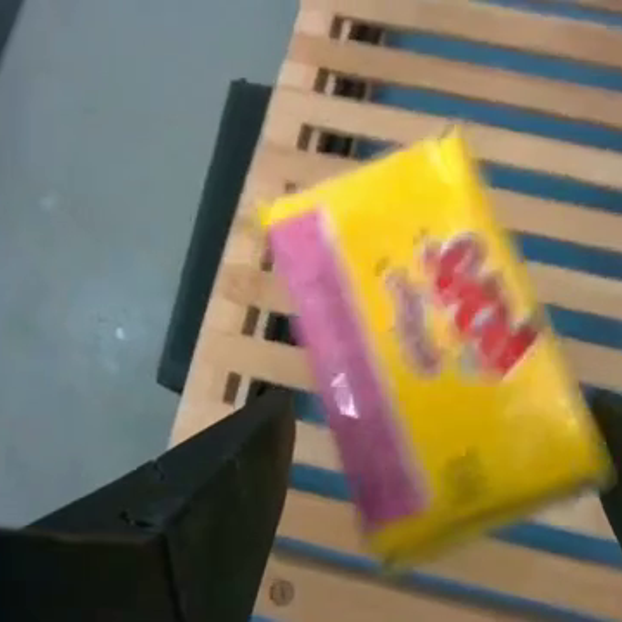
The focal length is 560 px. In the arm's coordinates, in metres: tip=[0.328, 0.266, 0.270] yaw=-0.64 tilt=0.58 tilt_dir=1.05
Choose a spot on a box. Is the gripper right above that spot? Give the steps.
Box: pixel (429, 346)
Where the gripper would land: (442, 413)
Gap right in the image: about -0.001 m
Gap up in the image: about 0.009 m
Image right, in the arm's axes = (cos(yaw), sin(yaw)) = (cos(-0.64), sin(-0.64)) = (0.802, -0.597)
Image up, in the arm's axes = (-sin(yaw), cos(yaw)) = (0.597, 0.802)
Move = gap right * image right + gap up * image up = -0.001 * (0.802, -0.597) + 0.009 * (0.597, 0.802) = (0.005, 0.008) m
New position = tip + move = (0.328, 0.266) + (0.005, 0.008) = (0.333, 0.274) m
Distance to move = sqrt(0.005^2 + 0.008^2) = 0.009 m
Lined up (within 0.02 m)? 0.009 < 0.02, so yes
